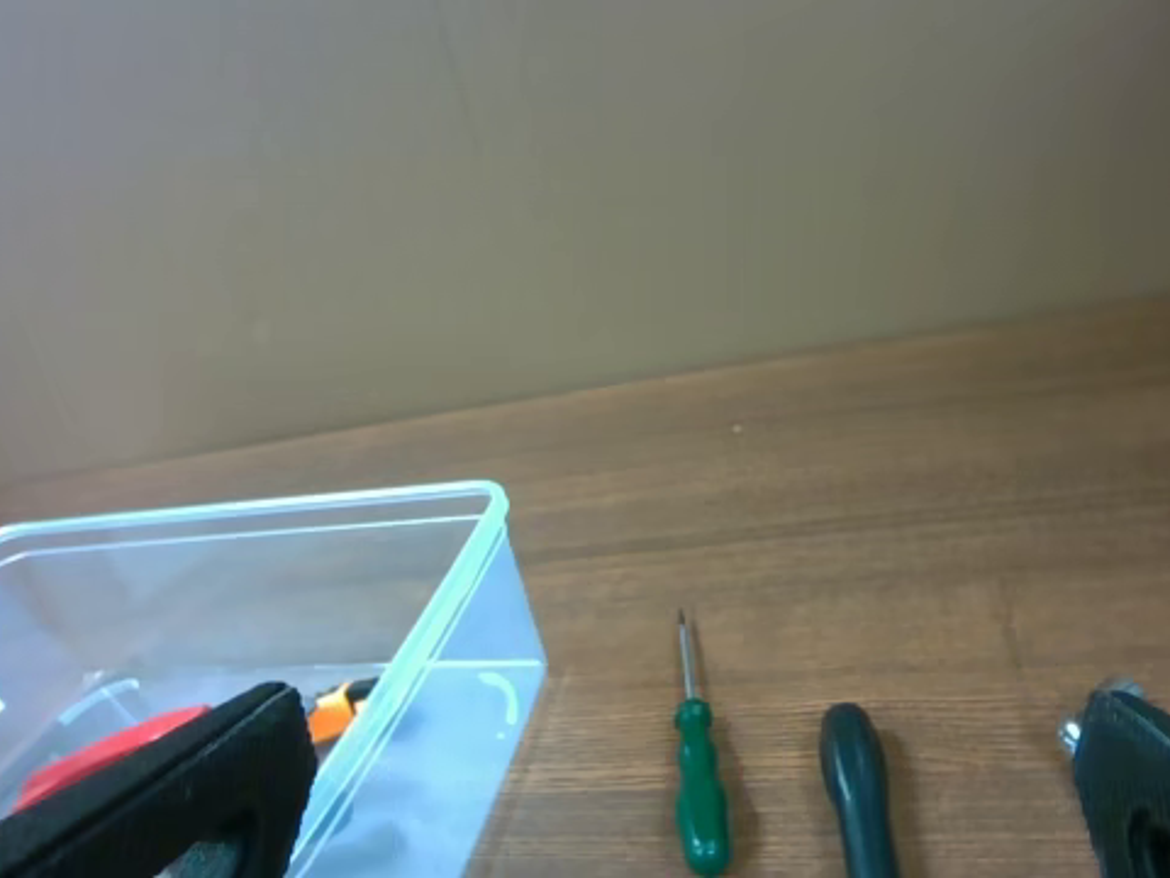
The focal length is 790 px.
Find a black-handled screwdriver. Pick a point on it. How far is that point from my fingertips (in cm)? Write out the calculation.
Where the fingertips would meet: at (695, 726), depth: about 9.5 cm
Black-handled screwdriver: at (847, 740), depth: about 28.6 cm
Forward = object depth - fingertip depth = 28.6 - 9.5 = 19.1 cm
Right of the fingertips: about 5.5 cm
Down from the fingertips: about 7.6 cm
Total distance = sqrt(forward^2 + right^2 + down^2) = sqrt(19.1^2 + 5.5^2 + 7.6^2) = 21.3 cm
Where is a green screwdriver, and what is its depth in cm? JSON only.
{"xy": [700, 796], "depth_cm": 28.2}
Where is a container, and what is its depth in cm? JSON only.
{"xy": [110, 620], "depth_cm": 41.7}
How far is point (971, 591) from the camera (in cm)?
36.4
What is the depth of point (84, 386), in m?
0.704
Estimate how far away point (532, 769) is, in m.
0.326
